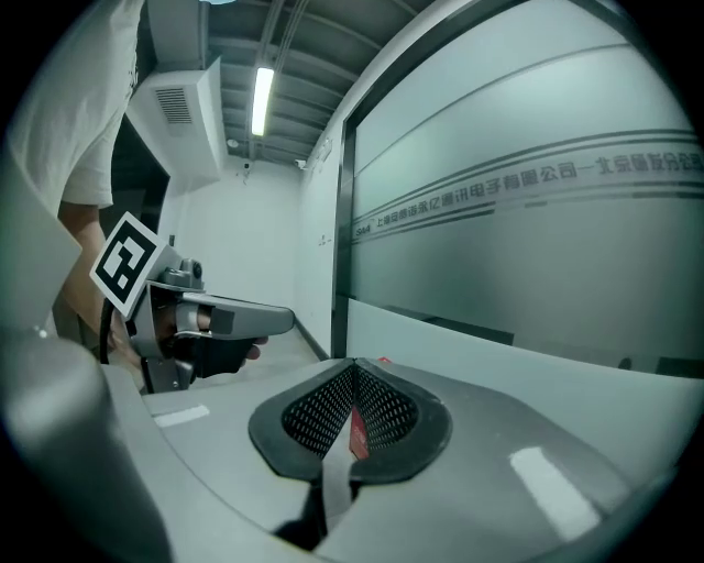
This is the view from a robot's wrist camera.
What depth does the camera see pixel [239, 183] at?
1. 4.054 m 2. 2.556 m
2
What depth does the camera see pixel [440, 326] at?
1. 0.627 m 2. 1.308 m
1
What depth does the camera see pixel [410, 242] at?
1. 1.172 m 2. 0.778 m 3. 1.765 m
2
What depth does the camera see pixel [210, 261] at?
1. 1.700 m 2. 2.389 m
2
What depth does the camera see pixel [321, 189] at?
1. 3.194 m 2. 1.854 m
2
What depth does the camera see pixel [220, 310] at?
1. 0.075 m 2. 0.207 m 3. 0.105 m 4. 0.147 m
3
